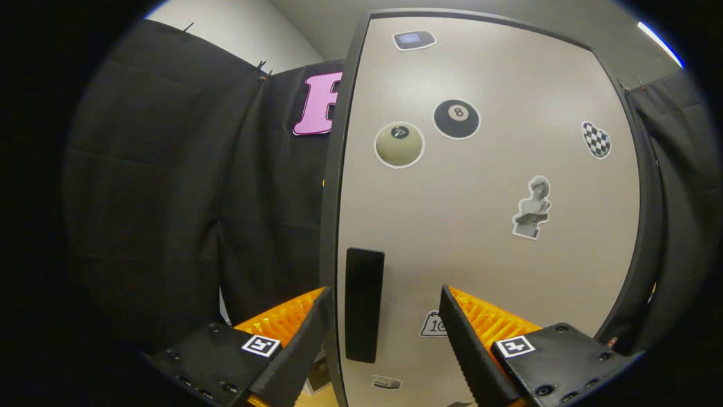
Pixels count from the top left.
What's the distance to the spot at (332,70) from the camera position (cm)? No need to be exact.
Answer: Somewhere near 76 cm.
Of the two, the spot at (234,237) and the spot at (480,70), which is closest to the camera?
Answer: The spot at (480,70) is nearer.
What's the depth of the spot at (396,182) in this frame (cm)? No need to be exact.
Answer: Approximately 18 cm.
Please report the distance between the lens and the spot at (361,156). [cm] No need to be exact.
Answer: It's 19 cm away.
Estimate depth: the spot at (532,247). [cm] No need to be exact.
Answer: Estimated at 15 cm.
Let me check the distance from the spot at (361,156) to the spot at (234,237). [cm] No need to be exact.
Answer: approx 82 cm
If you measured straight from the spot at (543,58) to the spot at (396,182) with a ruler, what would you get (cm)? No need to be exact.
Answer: roughly 25 cm
